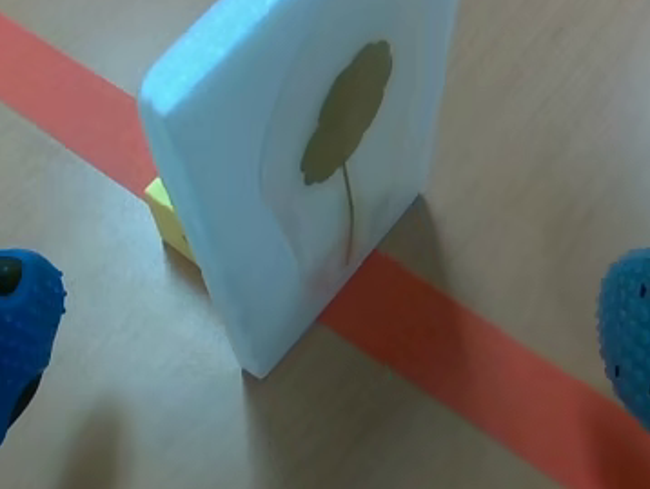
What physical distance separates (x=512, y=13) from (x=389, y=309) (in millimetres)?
85

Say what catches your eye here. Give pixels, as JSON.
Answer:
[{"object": "little yellow brick", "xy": [164, 211]}]

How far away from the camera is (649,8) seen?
0.180m

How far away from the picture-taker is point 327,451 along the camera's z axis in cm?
13.0

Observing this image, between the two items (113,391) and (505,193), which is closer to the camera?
(113,391)

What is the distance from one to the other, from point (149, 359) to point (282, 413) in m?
0.028

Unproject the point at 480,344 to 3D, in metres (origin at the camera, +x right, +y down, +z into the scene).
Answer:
(0.030, 0.019, 0.140)

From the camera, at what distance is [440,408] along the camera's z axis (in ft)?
0.440

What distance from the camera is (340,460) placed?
0.129 m

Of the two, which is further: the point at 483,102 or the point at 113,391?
the point at 483,102

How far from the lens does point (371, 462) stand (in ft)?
0.424

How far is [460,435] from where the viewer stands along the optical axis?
0.433 feet

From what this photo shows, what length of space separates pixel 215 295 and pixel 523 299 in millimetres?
69

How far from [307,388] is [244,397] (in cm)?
1.2

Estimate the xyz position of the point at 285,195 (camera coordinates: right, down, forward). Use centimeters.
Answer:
(-0.5, -0.7, 9.7)

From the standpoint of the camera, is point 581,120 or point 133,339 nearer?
point 133,339

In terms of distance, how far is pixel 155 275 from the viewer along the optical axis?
0.473 feet

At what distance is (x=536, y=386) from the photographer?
13.7cm
